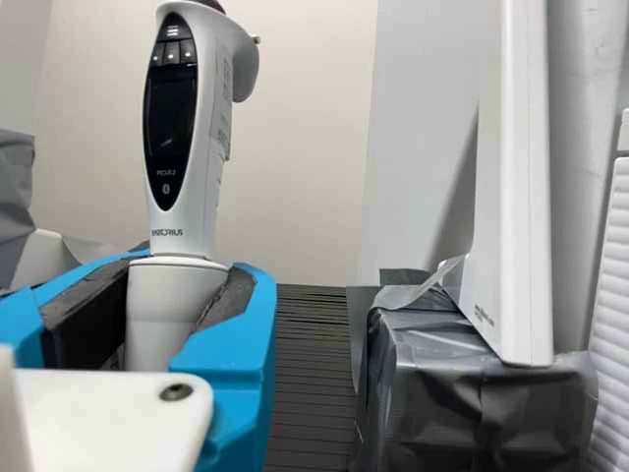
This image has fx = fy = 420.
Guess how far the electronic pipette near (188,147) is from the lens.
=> 12.0 centimetres
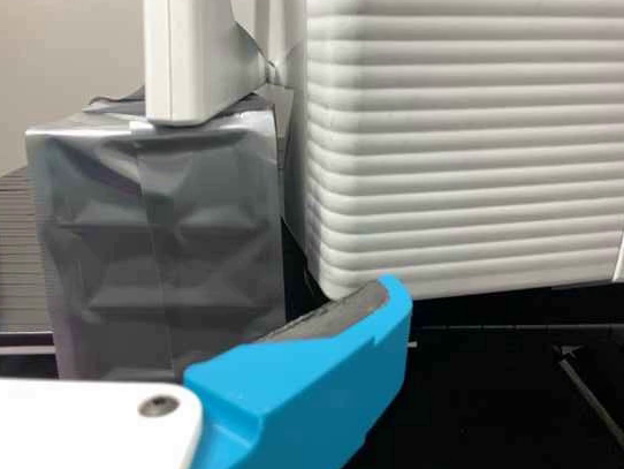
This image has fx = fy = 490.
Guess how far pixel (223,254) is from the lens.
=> 19.3 centimetres
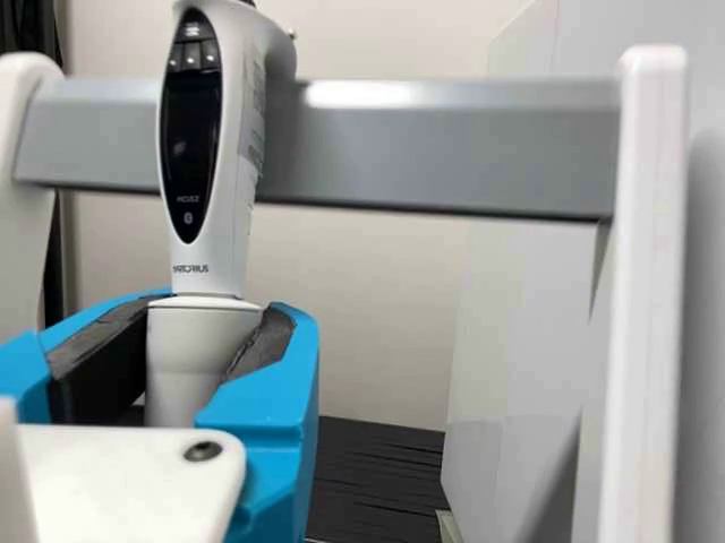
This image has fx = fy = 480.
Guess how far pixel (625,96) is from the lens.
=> 15.6 centimetres
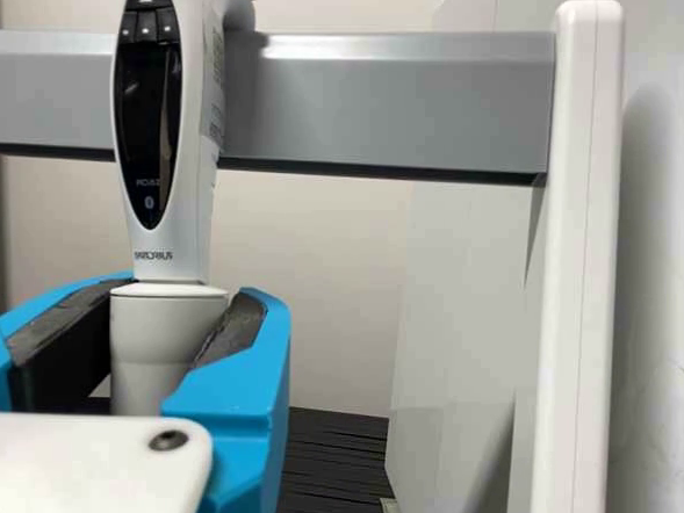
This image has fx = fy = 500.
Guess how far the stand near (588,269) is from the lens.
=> 14.7 centimetres
